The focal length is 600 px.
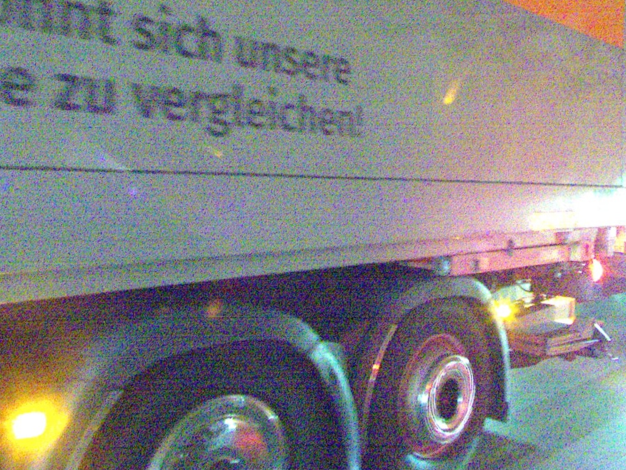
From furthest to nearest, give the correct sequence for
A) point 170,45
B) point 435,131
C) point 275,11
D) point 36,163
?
point 435,131 → point 275,11 → point 170,45 → point 36,163

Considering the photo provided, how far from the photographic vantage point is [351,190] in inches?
94.7

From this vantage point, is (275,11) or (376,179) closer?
(275,11)

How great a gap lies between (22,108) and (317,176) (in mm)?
1075

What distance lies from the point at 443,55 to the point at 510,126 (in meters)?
0.64

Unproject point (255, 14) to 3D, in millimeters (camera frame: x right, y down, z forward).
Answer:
(-190, -698, 1937)

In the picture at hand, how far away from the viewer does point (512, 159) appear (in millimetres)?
3197

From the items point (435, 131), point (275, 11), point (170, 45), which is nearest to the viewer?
point (170, 45)

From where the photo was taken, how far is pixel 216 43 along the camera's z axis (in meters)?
1.87

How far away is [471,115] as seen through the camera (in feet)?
9.60

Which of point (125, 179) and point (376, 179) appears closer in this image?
point (125, 179)

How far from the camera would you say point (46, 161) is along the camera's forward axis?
4.89ft

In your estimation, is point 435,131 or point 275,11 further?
point 435,131

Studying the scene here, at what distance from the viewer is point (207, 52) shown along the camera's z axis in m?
1.82

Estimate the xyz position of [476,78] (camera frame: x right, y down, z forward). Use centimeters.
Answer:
(80, -74, 295)

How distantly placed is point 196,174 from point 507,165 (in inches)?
75.9

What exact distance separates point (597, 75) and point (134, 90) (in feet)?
10.4

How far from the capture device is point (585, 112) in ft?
12.3

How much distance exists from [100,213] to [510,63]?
2.39 meters

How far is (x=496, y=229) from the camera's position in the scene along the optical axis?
122 inches

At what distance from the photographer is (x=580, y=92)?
12.1ft

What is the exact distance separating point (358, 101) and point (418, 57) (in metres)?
0.43

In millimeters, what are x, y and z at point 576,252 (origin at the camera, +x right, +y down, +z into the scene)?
(1633, 103, 3818)
